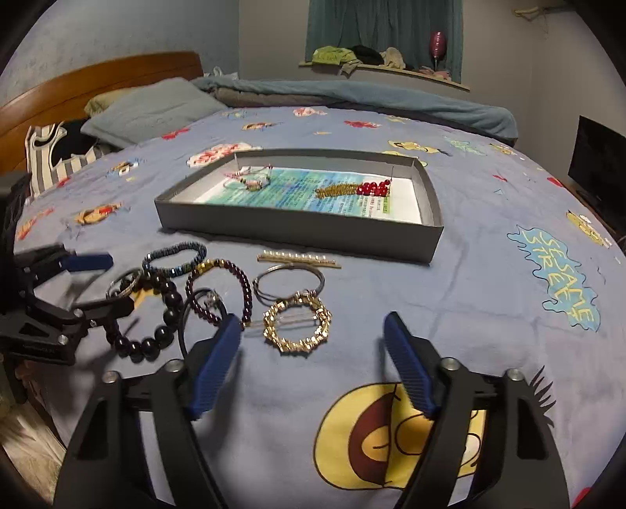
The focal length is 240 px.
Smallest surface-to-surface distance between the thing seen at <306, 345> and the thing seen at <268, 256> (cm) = 3.4 centimetres
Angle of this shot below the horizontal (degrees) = 40°
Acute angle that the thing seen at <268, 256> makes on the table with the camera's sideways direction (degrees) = 12°
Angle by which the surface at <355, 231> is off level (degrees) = 89°
